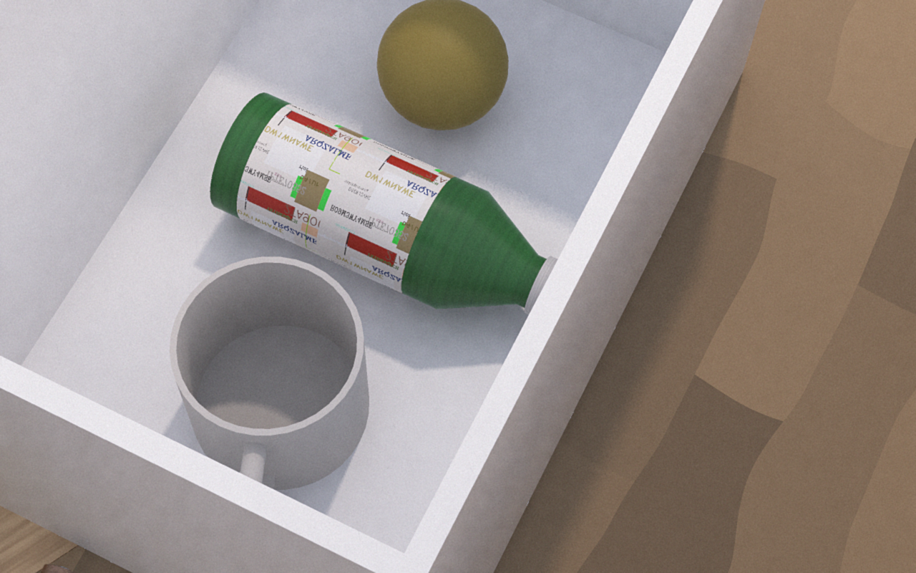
measured depth of the mug at x=273, y=370:
83.2 cm
the ball at x=442, y=64 camera depth:
83.9 cm
measured depth of pixel x=402, y=531:
80.3 cm
the bottle at x=373, y=210 z-depth:
80.7 cm
pixel x=318, y=26 z-depth:
91.9 cm
depth of pixel x=200, y=541:
66.5 cm
pixel x=66, y=485 distance from lens:
69.3 cm
